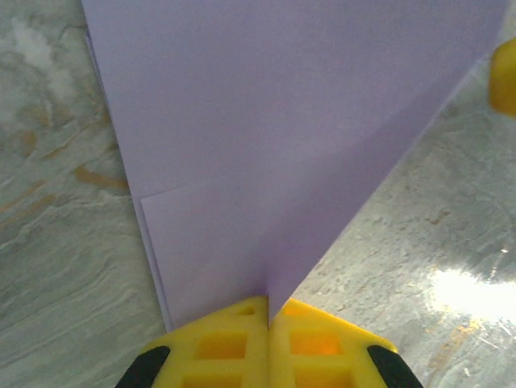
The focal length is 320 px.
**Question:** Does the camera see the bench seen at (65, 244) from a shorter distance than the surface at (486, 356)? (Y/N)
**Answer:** Y

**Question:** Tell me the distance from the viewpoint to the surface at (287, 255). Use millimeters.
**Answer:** I'd estimate 102 millimeters.

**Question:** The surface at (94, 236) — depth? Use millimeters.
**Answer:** It's 75 millimeters away.

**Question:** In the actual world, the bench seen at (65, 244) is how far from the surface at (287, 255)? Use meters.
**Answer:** Roughly 0.062 meters in a straight line.

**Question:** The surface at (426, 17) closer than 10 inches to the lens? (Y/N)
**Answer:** Y

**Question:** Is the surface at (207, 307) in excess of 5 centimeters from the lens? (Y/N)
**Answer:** Y

